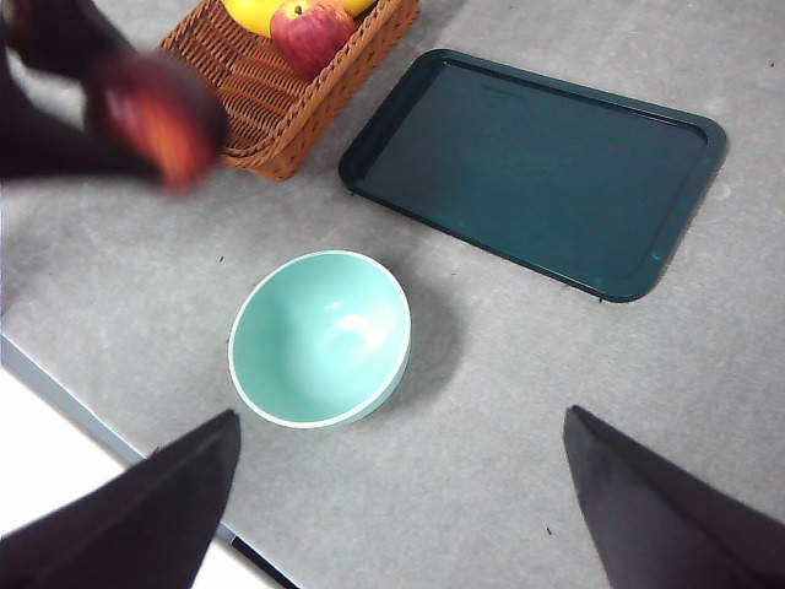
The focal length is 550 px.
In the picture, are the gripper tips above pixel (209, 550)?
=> yes
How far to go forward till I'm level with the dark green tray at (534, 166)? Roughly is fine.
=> about 334 millimeters
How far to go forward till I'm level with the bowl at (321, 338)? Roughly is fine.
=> about 264 millimeters
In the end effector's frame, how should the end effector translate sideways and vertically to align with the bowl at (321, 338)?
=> 60 millimeters to the left, 107 millimeters down
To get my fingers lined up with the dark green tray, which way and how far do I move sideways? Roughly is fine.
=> 103 millimeters to the right
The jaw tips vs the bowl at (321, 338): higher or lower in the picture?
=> lower
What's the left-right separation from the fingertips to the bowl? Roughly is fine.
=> 60 millimeters to the left
